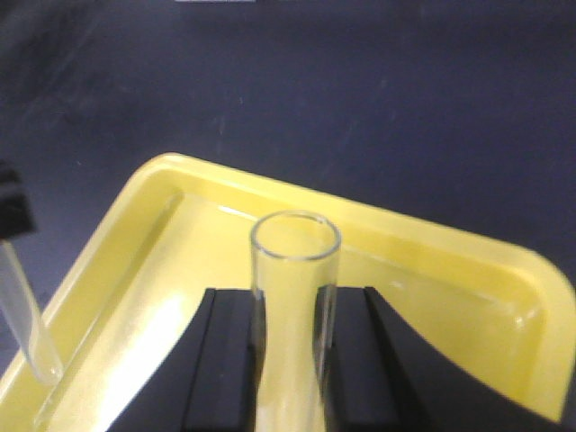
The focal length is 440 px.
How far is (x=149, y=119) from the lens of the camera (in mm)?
457

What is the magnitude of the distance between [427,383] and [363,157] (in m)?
0.27

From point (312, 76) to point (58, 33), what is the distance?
440 mm

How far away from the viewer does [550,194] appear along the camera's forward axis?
0.876 ft

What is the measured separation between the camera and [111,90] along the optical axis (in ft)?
1.68

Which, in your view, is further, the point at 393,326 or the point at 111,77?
the point at 111,77

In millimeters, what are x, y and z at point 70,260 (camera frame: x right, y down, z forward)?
(-195, 53, 404)

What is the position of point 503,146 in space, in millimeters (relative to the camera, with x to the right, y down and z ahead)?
(142, -37, 293)

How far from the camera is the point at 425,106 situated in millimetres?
332

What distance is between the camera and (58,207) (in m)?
0.45

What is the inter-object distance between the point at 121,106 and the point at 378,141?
0.982 feet

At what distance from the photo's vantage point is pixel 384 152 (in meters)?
0.33

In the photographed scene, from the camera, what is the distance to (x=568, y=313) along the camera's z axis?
8.16 inches

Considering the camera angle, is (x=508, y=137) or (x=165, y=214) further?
(x=165, y=214)

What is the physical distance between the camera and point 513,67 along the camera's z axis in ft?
1.05

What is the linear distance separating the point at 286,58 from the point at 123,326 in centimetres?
27.2

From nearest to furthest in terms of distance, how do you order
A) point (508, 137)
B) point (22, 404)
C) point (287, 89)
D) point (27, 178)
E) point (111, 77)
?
point (508, 137) < point (22, 404) < point (287, 89) < point (27, 178) < point (111, 77)

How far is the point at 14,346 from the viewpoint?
0.38 meters

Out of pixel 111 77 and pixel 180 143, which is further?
pixel 111 77

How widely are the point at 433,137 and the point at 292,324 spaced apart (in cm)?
24.6

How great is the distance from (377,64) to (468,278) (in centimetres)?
20.0

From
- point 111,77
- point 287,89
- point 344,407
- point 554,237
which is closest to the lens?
point 344,407

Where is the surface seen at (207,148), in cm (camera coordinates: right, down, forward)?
(-7.2, -4.9, 40.2)
